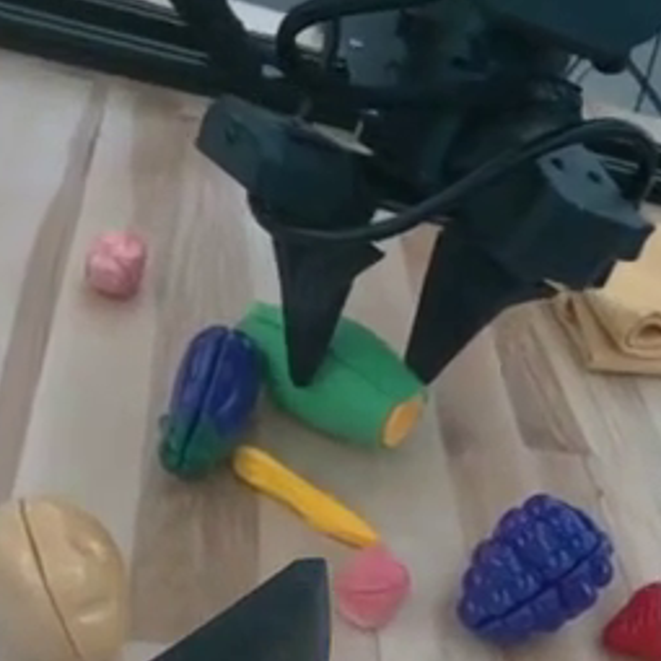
Numbering the items starting from the image's right edge, which gets number 1, the small pink wrinkled fruit seen at (374, 579) or the pink wrinkled ball seen at (115, 268)?
The small pink wrinkled fruit.
The gripper is over the small pink wrinkled fruit seen at (374, 579) and must go to the pink wrinkled ball seen at (115, 268). Which way across the image should it move, right or left?
Left.
